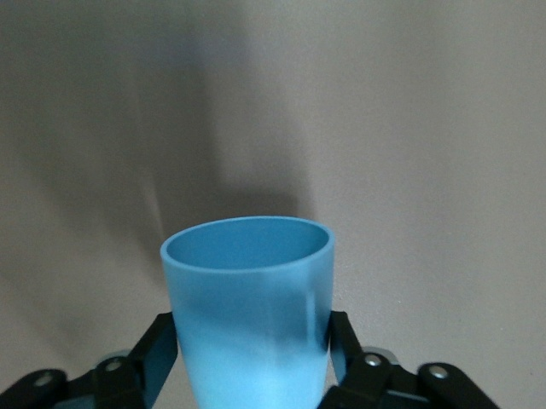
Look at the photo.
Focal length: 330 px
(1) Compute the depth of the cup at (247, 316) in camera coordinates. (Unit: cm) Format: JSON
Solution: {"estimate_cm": 12.3}
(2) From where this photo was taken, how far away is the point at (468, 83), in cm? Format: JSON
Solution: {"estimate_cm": 18.8}
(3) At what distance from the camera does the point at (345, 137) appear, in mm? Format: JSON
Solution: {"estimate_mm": 187}
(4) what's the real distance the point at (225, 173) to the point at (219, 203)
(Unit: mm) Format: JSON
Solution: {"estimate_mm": 17}
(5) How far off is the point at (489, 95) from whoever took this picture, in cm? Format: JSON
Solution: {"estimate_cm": 19.0}
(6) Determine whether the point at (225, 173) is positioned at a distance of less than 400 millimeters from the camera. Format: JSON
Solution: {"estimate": true}
